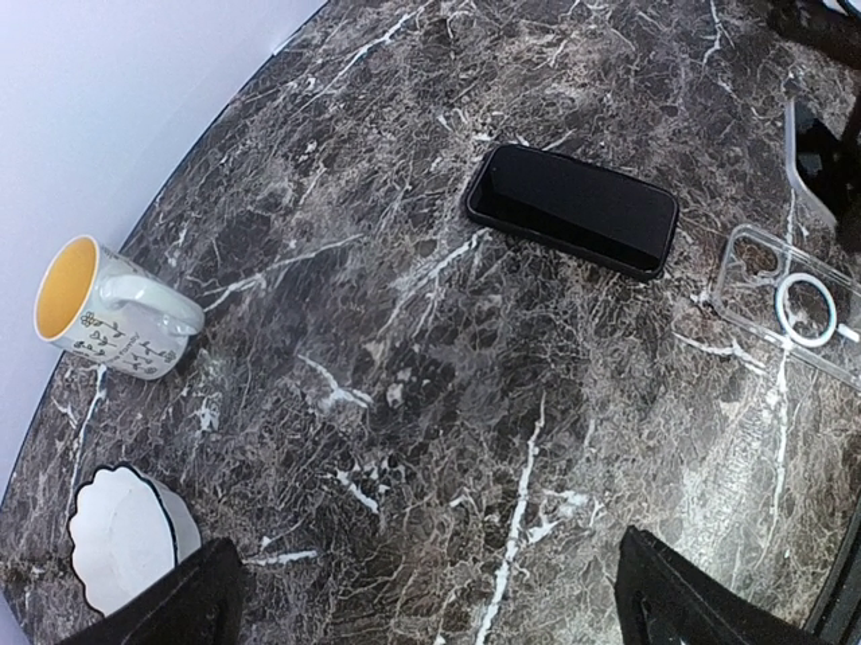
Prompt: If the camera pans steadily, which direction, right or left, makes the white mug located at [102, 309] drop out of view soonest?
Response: right

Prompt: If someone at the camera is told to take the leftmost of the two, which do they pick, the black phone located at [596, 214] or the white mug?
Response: the white mug

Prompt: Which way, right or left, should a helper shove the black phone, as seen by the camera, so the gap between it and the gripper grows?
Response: right

